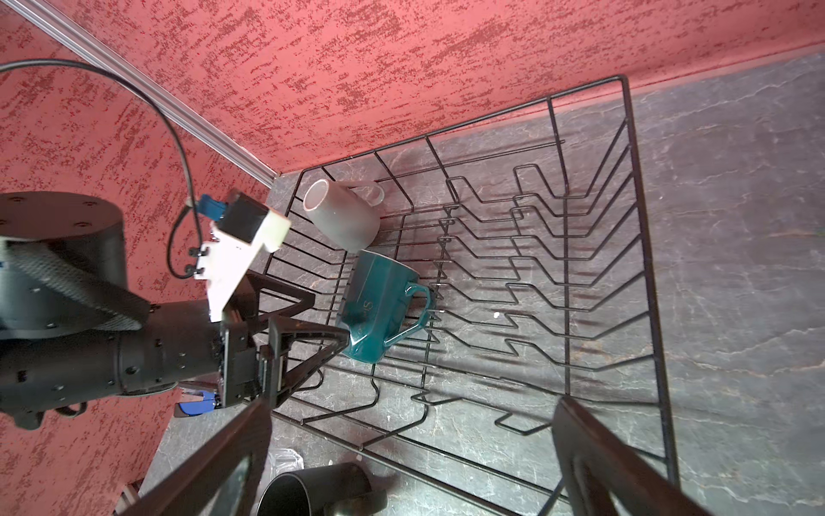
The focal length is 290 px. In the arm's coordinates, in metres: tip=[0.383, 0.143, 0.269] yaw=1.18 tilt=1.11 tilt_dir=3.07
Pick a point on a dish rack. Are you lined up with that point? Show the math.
Dish rack: at (514, 217)
Going straight down, the gripper lands at: (543, 430)
Gap right in the image ≈ 0.020 m, after correcting for the viewing angle (in raw pixels, the point is left of the landing spot)
Gap up in the image ≈ 0.222 m
Image right, in the arm's axes = (cos(yaw), sin(yaw)) = (cos(1.18), sin(1.18)) = (0.381, 0.925)
Image up, in the arm's axes = (-sin(yaw), cos(yaw)) = (-0.925, 0.381)
Move = gap right × image right + gap up × image up = 0.020 × (0.381, 0.925) + 0.222 × (-0.925, 0.381) = (-0.198, 0.103) m
Goal = tip + move = (0.383, 0.143) + (-0.198, 0.103) = (0.185, 0.246) m
Length of the move = √((-0.198)² + 0.103²) = 0.223 m
Lined up (within 0.02 m)? 0.223 ≥ 0.02, so no
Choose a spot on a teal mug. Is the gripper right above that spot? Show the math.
Teal mug: at (382, 287)
Going straight down, the gripper lands at: (543, 430)
Gap right in the image ≈ -0.126 m
Gap up in the image ≈ 0.134 m
Image right, in the arm's axes = (cos(yaw), sin(yaw)) = (cos(1.18), sin(1.18)) = (0.381, 0.925)
Image up, in the arm's axes = (-sin(yaw), cos(yaw)) = (-0.925, 0.381)
Move = gap right × image right + gap up × image up = -0.126 × (0.381, 0.925) + 0.134 × (-0.925, 0.381) = (-0.172, -0.065) m
Goal = tip + move = (0.383, 0.143) + (-0.172, -0.065) = (0.211, 0.078) m
Length of the move = √((-0.172)² + (-0.065)²) = 0.184 m
Lined up (within 0.02 m)? 0.184 ≥ 0.02, so no
